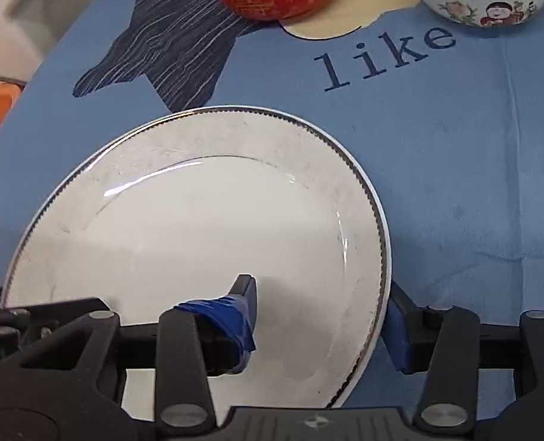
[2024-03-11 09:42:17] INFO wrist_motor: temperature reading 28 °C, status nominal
What distance separates the large white plate seen at (211, 224) from the camera (centimeters)?
Answer:
That's 17.2cm.
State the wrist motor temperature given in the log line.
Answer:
28 °C
Are the camera and the surface at (294, 264) separated by more than 6.4cm?
Answer:
yep
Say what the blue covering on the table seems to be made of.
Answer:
Fabric or cloth
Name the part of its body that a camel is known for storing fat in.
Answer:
A camel stores fat in its hump or humps.
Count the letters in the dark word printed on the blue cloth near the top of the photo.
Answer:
There are four letters in the word.
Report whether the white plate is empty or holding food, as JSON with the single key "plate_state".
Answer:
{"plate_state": "empty"}
